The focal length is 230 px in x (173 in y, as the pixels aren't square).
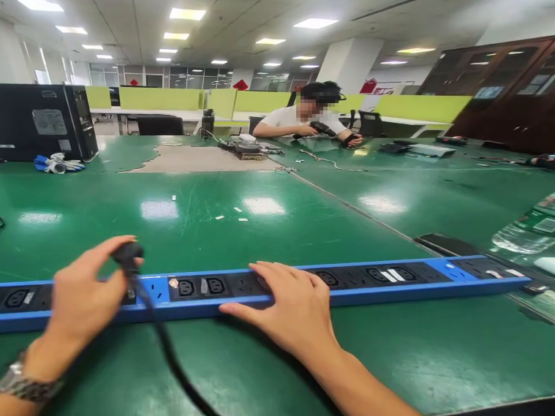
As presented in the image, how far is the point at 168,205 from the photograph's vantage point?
563 mm

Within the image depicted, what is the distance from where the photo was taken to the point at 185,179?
748 mm

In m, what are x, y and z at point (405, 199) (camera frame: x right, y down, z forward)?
(0.371, -0.044, 0.971)

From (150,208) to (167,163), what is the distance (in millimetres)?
449

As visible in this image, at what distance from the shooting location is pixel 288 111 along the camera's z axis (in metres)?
1.815

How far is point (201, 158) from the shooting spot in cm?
98.9

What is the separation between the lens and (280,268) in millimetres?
371

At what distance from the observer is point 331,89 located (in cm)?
166.2

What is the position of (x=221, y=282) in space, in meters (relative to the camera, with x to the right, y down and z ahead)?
(-0.075, 0.140, 0.333)

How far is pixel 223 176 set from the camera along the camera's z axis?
0.839 m

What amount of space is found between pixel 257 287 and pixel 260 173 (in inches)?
26.77

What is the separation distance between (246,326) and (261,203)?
42.5 centimetres

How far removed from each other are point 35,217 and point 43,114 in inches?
23.38

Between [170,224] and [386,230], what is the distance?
0.514 metres

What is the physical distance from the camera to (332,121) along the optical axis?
1.779 metres

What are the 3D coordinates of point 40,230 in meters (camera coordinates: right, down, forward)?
(-0.479, 0.074, 0.345)

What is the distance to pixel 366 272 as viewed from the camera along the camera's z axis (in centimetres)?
45.3
